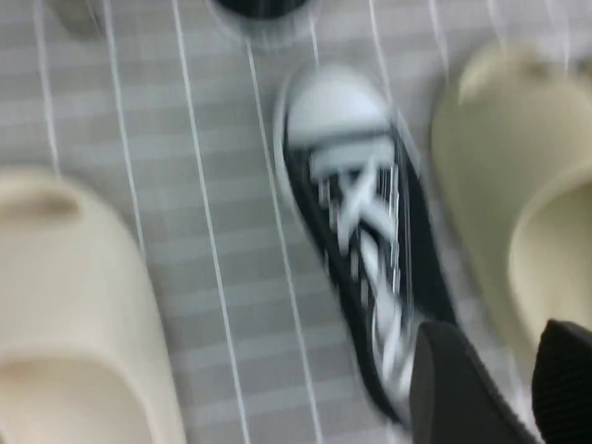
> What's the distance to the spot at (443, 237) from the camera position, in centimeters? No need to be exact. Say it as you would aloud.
Thirty-nine centimetres.
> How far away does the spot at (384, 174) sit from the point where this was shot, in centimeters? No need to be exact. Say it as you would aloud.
Thirty-three centimetres.
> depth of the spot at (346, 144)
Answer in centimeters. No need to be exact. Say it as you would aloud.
Thirty-three centimetres.
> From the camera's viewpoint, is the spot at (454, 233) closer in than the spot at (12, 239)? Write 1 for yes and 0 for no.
0
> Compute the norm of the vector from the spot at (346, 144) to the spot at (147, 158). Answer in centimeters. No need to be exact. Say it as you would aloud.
Thirteen centimetres.
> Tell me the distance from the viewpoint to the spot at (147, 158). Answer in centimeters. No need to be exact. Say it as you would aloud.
Thirty-seven centimetres.
